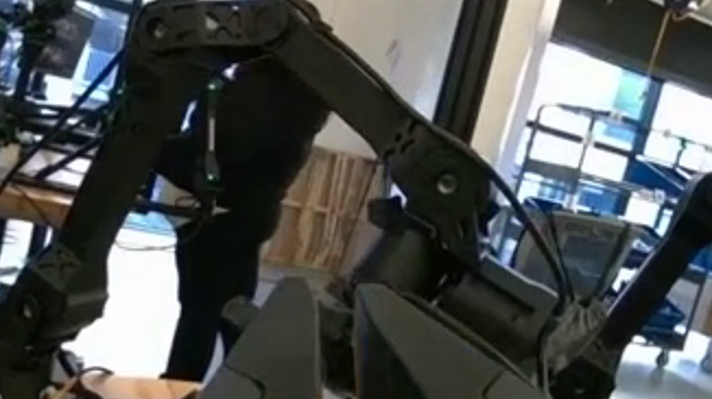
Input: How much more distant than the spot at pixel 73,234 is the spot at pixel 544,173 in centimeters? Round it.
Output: About 450 cm.
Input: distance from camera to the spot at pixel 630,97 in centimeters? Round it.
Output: About 536 cm.
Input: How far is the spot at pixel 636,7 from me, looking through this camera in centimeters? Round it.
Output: About 530 cm.
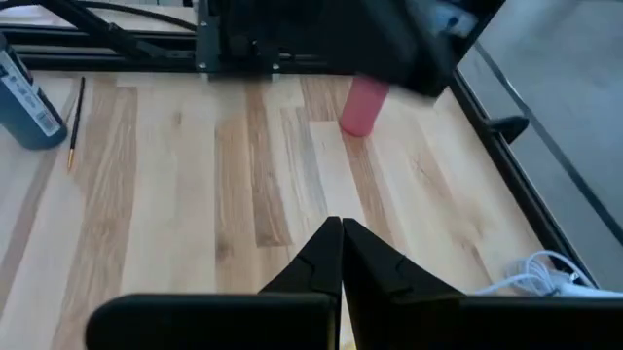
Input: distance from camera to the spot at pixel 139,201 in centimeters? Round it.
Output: About 35 cm.
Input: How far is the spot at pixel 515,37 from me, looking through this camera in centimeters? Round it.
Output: About 260 cm.
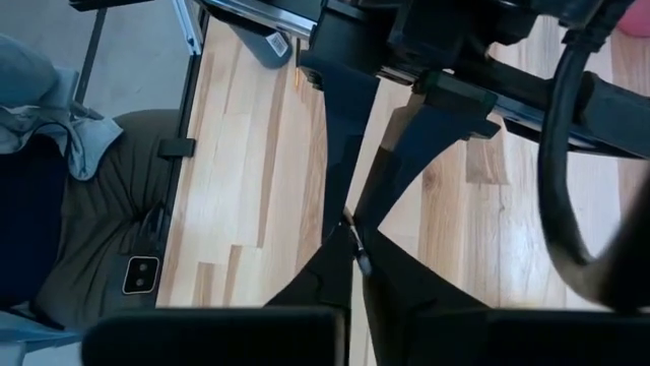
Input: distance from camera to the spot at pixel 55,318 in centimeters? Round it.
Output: About 72 cm.
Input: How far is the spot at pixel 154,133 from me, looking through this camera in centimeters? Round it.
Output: About 76 cm.
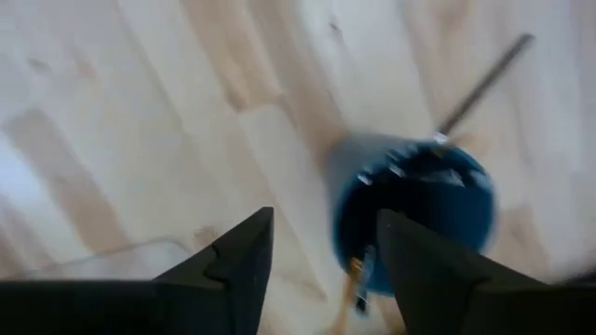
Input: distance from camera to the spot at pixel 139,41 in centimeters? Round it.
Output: About 23 cm.
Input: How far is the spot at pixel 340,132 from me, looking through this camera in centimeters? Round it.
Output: About 26 cm.
